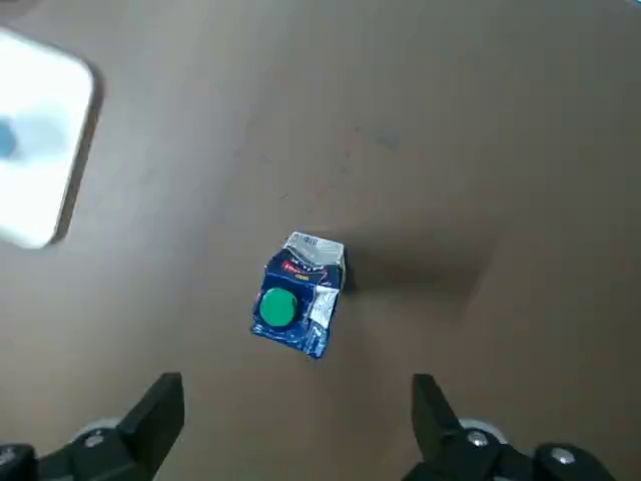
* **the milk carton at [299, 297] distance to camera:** 34.3 centimetres
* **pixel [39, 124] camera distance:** 52.4 centimetres
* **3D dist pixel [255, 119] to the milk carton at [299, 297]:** 27.7 centimetres
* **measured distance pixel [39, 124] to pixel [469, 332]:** 65.1 centimetres
